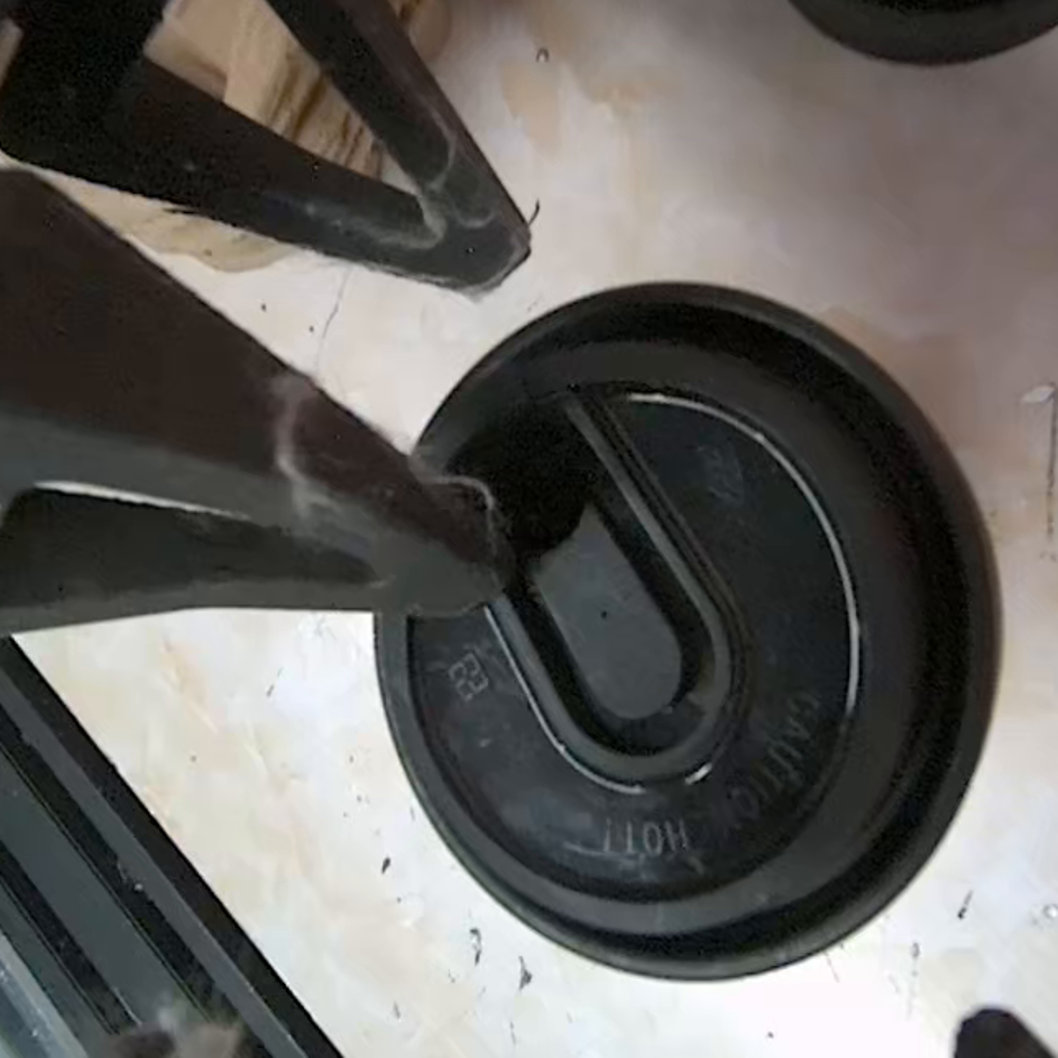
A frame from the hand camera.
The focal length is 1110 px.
> What's the black sip lid at (694, 630)'s width in millimeters?
63 mm
> Give me the range from the camera to the black sip lid at (694, 630). Give it in millimeters.
137 mm
